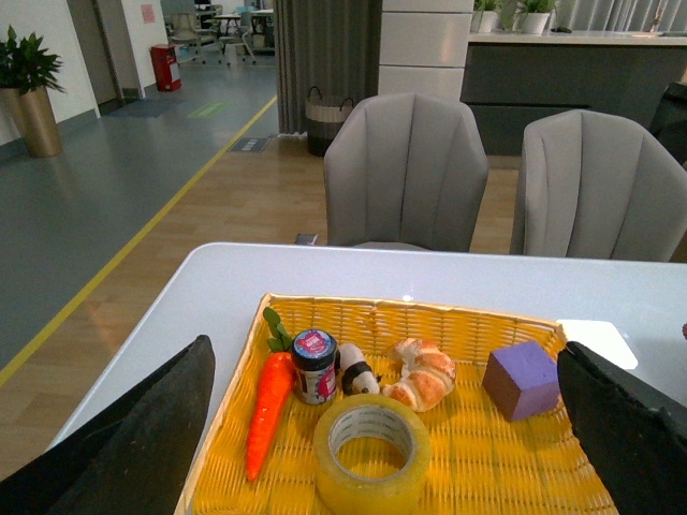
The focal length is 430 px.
- From the gripper's fingertips, what is the position of the tape, in millimeters? Axes: x right, y down, z forward.
= (12, 135, 337)
